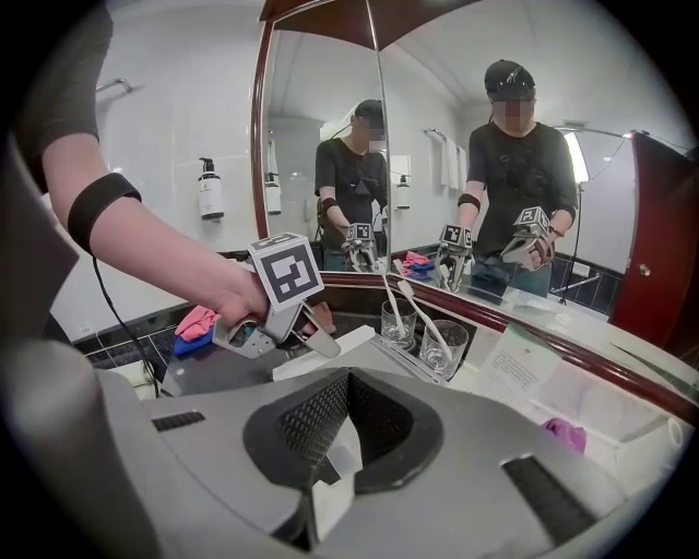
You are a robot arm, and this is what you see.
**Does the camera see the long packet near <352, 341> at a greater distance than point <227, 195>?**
No

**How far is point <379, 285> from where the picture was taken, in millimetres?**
Point <379, 285> lies at roughly 428 mm from the camera.

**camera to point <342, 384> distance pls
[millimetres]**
Measured from the camera, point <342, 384> is 92 mm away.

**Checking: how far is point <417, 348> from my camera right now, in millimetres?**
The depth at point <417, 348> is 342 mm.

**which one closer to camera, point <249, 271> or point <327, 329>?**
The nearer to the camera, of point <249, 271> and point <327, 329>, is point <249, 271>.

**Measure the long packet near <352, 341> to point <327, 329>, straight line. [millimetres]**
Going straight from the long packet near <352, 341> to point <327, 329> covers 115 mm.

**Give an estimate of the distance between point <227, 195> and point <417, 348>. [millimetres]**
The real-world distance between point <227, 195> and point <417, 348> is approximately 641 mm.

